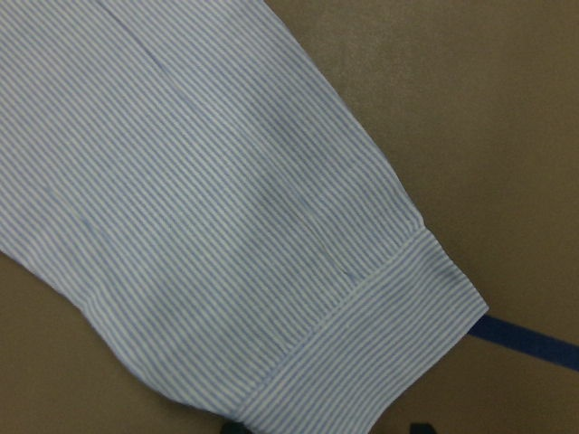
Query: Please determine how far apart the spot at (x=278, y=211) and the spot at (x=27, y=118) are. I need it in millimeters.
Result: 109
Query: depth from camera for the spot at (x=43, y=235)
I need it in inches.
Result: 6.5
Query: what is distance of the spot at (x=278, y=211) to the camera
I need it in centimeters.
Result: 17.1
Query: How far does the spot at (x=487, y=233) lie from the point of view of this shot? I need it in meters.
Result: 0.176
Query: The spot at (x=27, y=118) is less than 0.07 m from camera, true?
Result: No.
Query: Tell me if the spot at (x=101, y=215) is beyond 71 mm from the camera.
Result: Yes.
